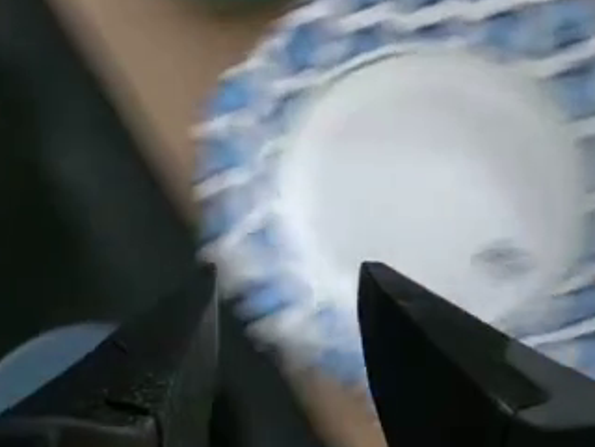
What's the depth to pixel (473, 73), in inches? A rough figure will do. 11 inches
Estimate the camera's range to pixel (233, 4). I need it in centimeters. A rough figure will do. 32 centimeters
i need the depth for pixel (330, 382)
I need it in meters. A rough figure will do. 0.24 meters
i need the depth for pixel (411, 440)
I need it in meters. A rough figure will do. 0.09 meters
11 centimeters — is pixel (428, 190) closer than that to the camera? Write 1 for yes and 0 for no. 0
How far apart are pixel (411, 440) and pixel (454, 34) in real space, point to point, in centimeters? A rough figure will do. 21 centimeters
